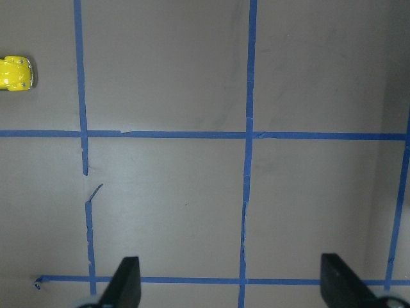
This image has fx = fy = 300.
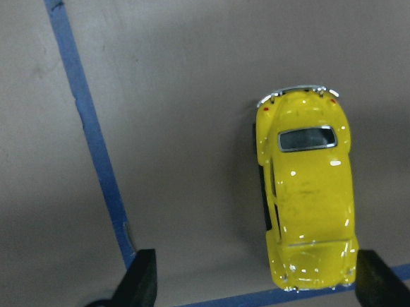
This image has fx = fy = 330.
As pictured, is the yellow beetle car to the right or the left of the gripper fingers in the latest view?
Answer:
right
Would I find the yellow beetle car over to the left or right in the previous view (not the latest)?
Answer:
left
